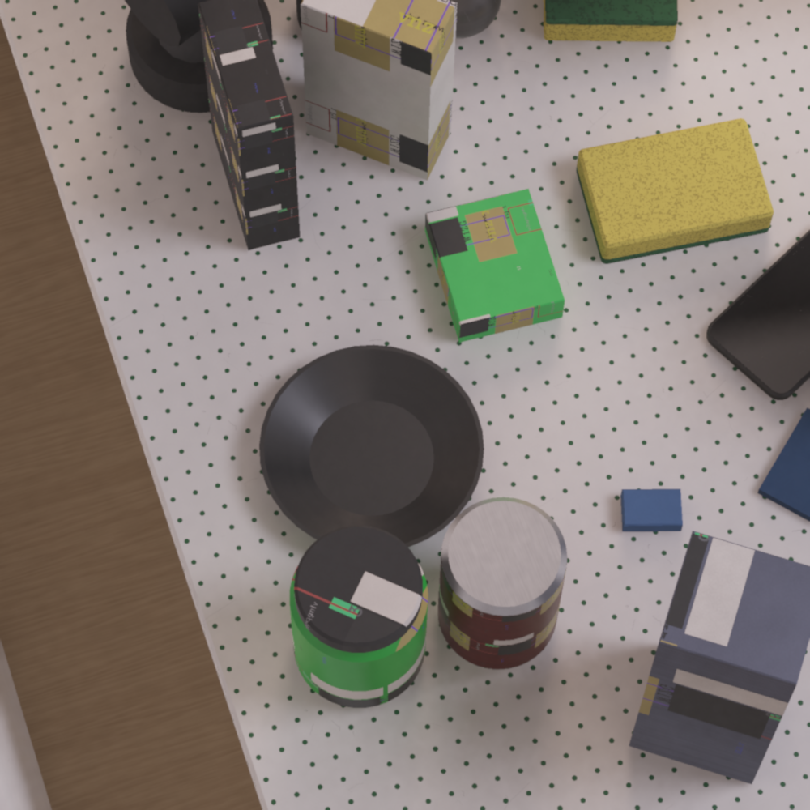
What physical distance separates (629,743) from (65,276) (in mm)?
973

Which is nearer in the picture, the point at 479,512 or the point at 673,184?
the point at 479,512

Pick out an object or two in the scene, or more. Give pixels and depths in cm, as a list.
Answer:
- jar (359, 616): 162.6 cm
- can (500, 582): 164.1 cm

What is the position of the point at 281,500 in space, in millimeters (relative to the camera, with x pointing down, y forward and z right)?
(59, 1756, -77)

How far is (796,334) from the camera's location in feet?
5.96

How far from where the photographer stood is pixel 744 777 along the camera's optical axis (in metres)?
1.70

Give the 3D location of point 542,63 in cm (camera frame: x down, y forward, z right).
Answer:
(-23.1, 190.5, 9.3)

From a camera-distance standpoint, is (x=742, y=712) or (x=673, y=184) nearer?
(x=742, y=712)

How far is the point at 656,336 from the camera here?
1.82 meters

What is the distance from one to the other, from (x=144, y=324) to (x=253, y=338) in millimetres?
72

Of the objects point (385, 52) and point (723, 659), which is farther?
point (385, 52)

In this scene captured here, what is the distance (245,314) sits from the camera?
1829 millimetres

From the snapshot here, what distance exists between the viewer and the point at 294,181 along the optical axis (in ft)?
5.83

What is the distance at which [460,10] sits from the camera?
1.87 m

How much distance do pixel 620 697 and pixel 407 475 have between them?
0.19 m

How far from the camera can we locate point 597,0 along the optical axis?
6.207 ft

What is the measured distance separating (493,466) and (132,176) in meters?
0.31

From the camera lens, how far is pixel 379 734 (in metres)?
1.72
